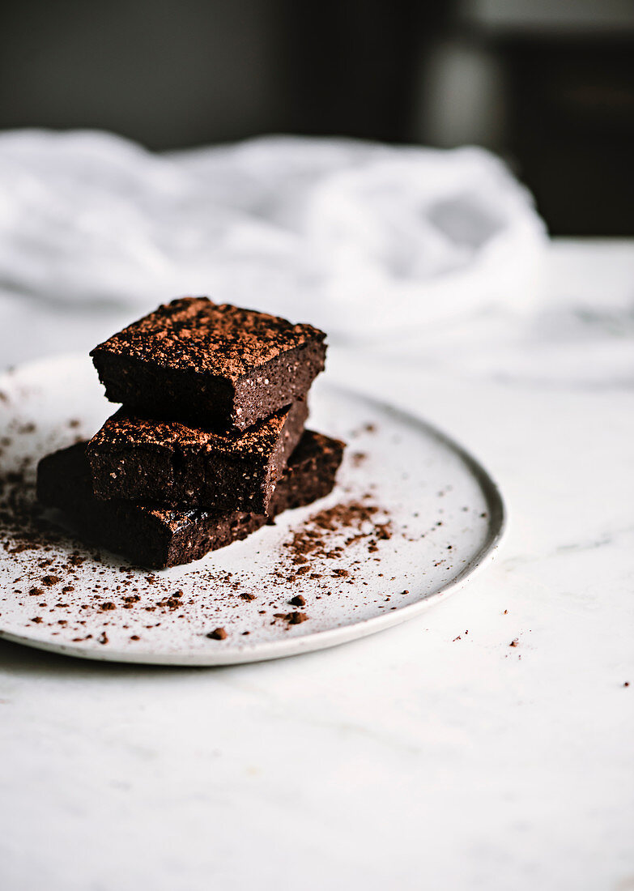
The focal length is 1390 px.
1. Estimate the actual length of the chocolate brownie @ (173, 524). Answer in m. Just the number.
0.091
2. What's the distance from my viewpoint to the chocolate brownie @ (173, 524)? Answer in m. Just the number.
0.417
